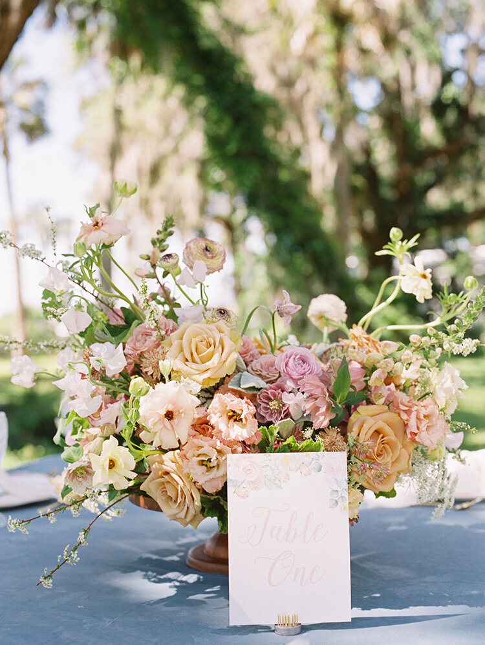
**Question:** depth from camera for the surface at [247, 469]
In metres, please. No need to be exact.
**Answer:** 0.94 m

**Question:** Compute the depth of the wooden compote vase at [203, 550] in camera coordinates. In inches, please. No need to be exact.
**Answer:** 45 in

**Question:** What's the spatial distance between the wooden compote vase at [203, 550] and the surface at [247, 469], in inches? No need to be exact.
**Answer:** 10 in

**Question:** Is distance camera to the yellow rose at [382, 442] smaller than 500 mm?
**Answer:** no

